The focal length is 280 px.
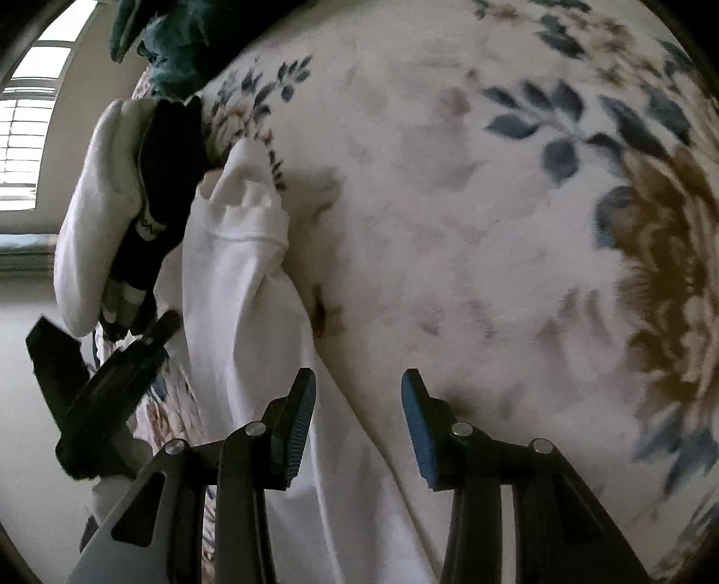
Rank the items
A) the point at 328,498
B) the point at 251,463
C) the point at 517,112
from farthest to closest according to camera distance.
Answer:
the point at 328,498 > the point at 517,112 > the point at 251,463

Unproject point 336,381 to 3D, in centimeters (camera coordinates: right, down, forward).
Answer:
(-1.3, 5.1, 16.5)

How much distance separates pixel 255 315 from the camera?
166mm

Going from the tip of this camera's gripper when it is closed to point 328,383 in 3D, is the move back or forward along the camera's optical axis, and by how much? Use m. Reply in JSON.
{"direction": "forward", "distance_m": 0.030}

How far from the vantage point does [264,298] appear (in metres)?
0.168

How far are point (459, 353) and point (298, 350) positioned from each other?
0.093m

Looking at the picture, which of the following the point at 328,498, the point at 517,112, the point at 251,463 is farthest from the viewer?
the point at 328,498

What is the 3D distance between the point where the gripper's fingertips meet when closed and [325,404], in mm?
44

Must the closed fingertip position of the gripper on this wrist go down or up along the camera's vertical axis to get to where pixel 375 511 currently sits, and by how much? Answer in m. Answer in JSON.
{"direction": "down", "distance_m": 0.108}

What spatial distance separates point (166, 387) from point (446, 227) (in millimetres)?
397

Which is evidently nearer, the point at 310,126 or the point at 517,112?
the point at 517,112

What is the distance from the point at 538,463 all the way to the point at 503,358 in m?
0.069

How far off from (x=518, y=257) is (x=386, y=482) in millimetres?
154

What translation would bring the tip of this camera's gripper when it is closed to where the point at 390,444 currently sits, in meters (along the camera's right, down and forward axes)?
(0.018, 0.050, 0.019)

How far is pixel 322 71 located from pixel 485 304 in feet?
0.742

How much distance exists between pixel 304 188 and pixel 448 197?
101 mm

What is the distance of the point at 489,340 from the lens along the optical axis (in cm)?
12.2

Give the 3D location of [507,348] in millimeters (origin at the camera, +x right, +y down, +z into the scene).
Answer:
(71, 24, 117)

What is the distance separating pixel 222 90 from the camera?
248 mm

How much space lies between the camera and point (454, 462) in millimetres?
63

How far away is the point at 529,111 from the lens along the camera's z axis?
10.0cm

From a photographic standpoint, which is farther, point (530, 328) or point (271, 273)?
point (271, 273)

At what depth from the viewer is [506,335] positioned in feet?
0.385

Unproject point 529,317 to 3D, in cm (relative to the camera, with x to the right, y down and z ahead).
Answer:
(8.0, 0.9, 11.1)

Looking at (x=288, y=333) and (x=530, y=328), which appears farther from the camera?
(x=288, y=333)

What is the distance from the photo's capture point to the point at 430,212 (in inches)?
5.43

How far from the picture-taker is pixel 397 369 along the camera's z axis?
0.482 feet
